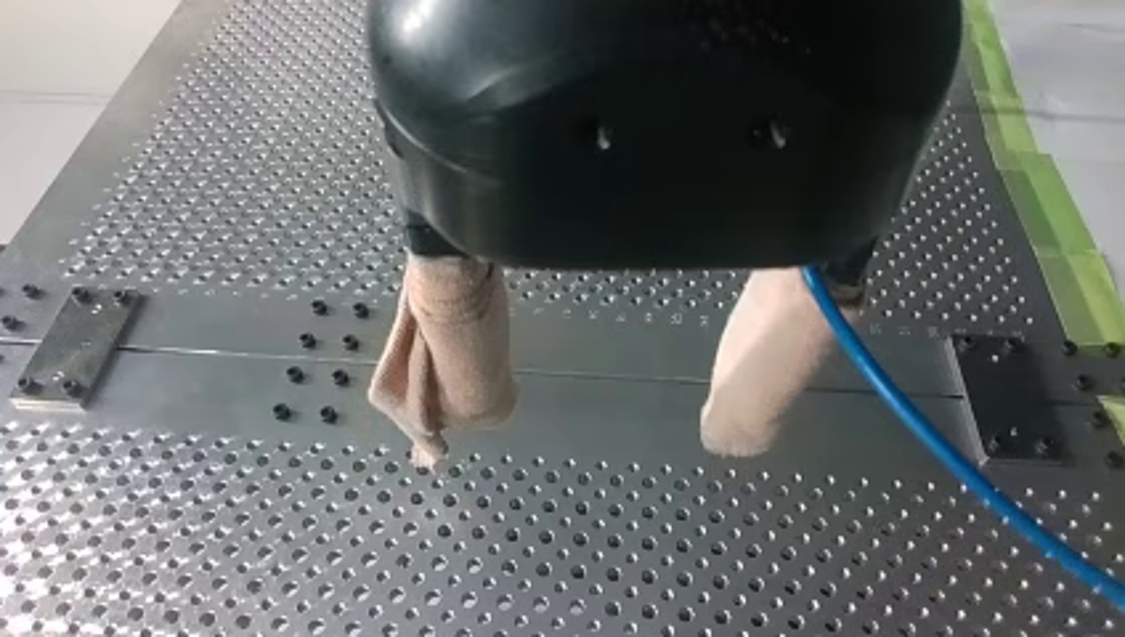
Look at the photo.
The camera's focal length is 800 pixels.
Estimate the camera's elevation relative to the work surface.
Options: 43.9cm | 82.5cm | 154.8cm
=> 43.9cm
